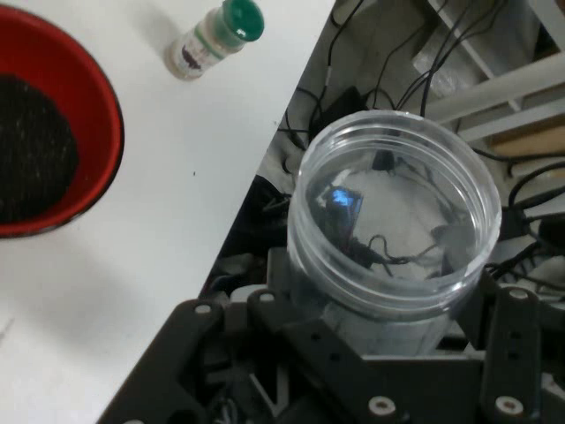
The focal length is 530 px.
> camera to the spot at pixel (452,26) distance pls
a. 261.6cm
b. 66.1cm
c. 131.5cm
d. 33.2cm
c
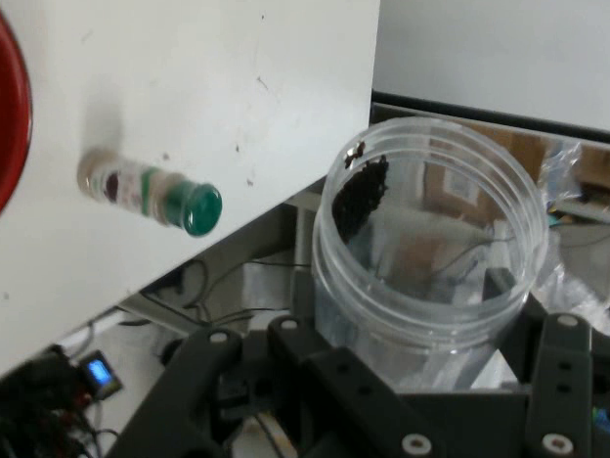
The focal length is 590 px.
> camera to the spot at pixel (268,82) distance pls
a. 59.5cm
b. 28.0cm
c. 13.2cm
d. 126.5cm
a
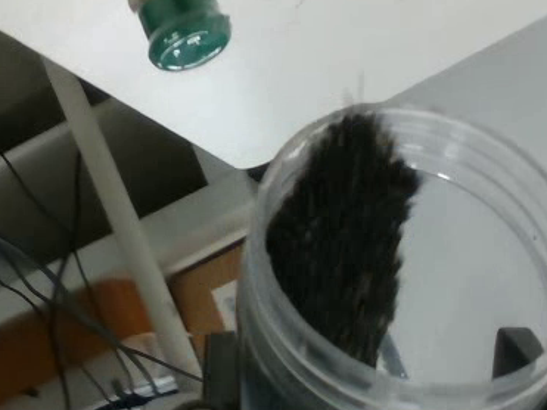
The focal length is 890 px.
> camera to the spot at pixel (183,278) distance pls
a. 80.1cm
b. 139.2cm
b
